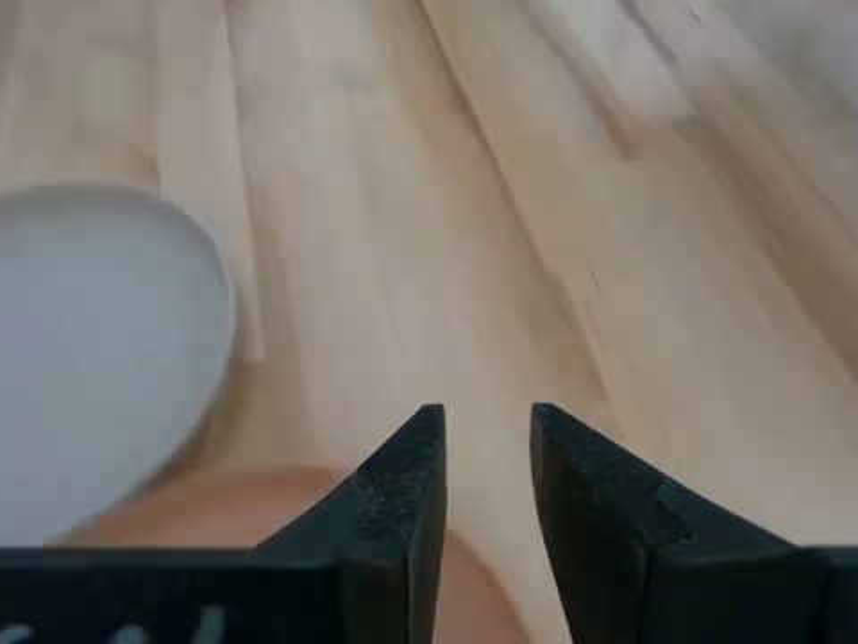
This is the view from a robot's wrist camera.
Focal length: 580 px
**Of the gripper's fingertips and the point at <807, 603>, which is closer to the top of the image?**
The gripper's fingertips are closer to the top edge than the point at <807, 603>.

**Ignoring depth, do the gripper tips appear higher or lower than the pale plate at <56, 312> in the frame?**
In the frame, the gripper tips appear lower than the pale plate at <56, 312>.

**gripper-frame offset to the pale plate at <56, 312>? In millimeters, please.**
The gripper should go 191 mm to the left, 32 mm down and 158 mm forward.

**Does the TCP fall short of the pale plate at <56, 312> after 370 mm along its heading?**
no

